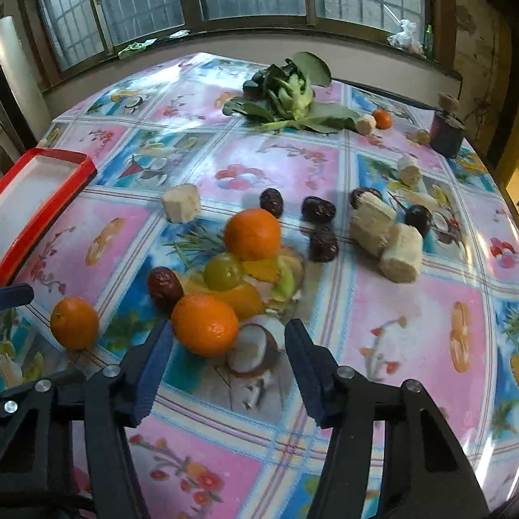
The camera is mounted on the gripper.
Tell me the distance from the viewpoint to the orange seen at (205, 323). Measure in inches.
4.3 in
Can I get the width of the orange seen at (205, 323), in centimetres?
3.3 cm
